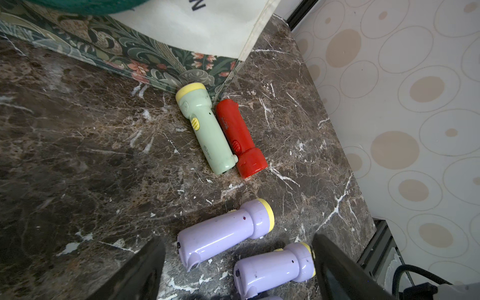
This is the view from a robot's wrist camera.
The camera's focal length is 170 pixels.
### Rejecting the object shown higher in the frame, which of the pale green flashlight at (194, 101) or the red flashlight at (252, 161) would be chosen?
the red flashlight

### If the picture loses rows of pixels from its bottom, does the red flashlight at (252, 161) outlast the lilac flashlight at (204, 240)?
yes

